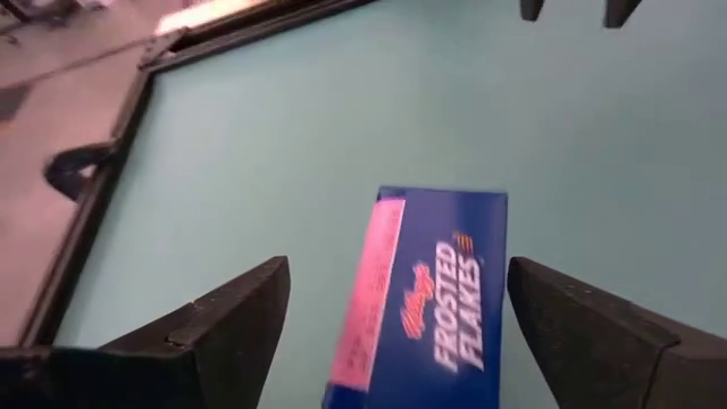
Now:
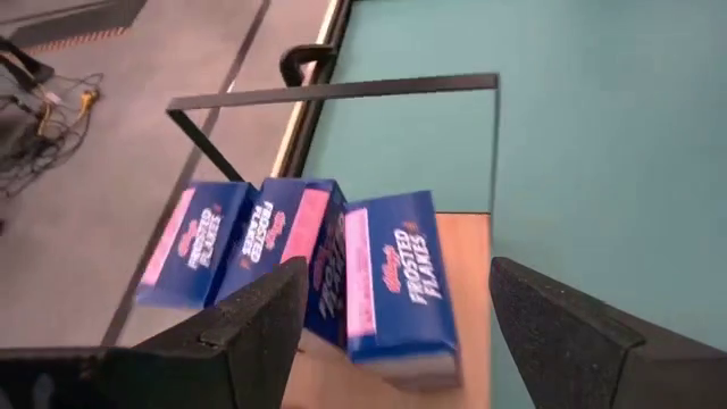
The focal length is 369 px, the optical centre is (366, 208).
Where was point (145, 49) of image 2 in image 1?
[32, 140]
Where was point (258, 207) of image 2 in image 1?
out of view
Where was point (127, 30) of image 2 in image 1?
[10, 123]
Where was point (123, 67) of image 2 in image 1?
[6, 164]
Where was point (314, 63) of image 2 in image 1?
[91, 168]
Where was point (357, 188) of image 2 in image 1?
hidden
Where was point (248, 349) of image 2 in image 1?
on the gripper
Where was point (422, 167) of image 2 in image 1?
hidden
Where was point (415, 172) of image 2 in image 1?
hidden
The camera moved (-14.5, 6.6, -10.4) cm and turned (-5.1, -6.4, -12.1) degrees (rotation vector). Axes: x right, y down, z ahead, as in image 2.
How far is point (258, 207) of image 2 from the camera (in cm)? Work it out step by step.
Match in image 1: out of view, so can't triangulate
Depth: about 18.4 cm
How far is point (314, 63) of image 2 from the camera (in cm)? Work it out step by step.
Match in image 1: (91, 168)
Lens distortion: small
Without the rotation = (91, 168) rotated by (5.1, 6.4, 12.1) degrees = (162, 89)
Parallax in x = 162 - 314 = -152 px
Pixels from centre = 162 - 366 = -204 px
Depth = (focal length * move right - pixels from centre * move ahead) / parallax = (369 * (-14.5) - (-204) * (-10.4)) / (-152) = (-5350.5 - 2121.6) / (-152) = -7472.1 / (-152) = 49.2 cm
